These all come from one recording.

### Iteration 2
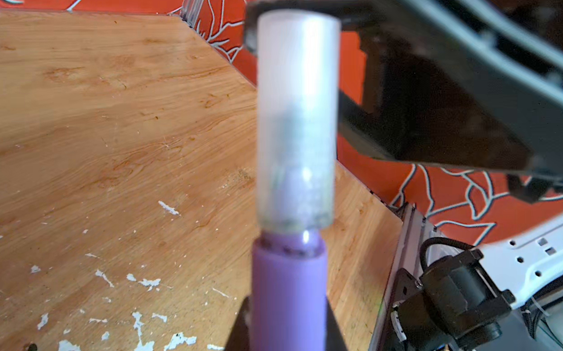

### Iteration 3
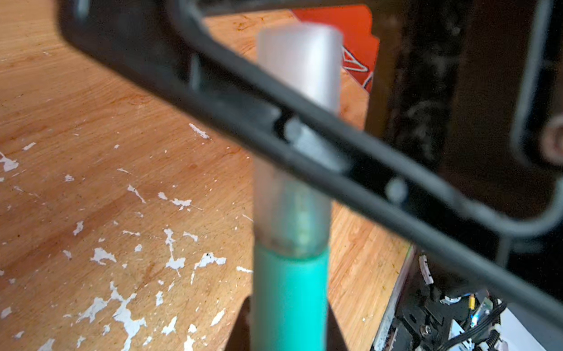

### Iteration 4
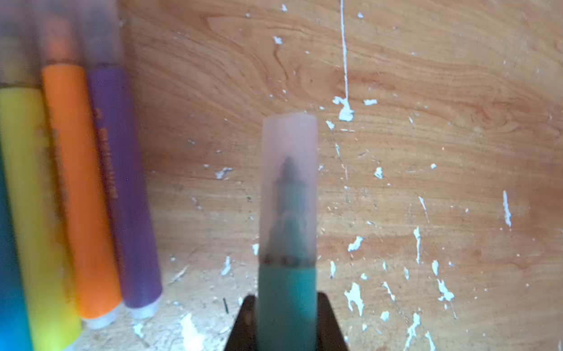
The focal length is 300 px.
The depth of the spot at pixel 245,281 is 166 millimeters.
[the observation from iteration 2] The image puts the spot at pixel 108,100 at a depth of 445 millimeters.
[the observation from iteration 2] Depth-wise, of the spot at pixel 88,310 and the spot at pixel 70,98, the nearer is the spot at pixel 88,310.
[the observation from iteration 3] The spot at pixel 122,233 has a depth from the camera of 274 millimeters.
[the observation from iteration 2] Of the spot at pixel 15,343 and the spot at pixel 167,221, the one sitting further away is the spot at pixel 167,221.
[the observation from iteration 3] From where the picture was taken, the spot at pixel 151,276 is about 270 millimeters away.
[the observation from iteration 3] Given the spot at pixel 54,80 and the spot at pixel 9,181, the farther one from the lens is the spot at pixel 54,80.
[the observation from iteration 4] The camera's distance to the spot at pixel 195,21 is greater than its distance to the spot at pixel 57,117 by 30 millimeters.
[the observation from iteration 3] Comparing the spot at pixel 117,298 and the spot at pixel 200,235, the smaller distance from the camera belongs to the spot at pixel 117,298.
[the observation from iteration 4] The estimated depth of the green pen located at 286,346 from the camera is 72 millimeters.
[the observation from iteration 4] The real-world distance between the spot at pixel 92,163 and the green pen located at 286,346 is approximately 100 millimeters.
